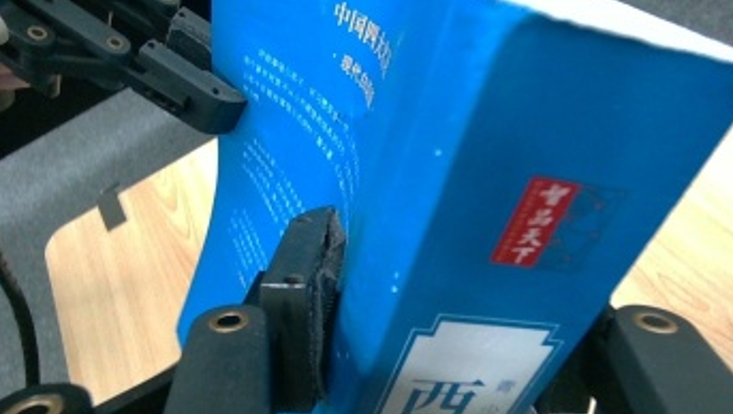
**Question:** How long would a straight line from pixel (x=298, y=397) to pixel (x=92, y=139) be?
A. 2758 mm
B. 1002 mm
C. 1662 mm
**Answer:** C

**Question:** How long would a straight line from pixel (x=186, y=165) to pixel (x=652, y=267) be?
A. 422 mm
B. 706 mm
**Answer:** A

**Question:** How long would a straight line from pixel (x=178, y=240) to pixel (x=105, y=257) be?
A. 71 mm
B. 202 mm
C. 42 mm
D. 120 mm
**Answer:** A

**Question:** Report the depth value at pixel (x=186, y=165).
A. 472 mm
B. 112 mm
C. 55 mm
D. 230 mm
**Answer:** A

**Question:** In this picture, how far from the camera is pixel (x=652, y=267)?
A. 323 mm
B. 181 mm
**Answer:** A

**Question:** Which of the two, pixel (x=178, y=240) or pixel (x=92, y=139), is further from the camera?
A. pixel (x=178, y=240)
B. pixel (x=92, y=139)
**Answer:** B

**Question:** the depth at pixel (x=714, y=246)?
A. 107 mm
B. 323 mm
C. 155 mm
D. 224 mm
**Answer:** B

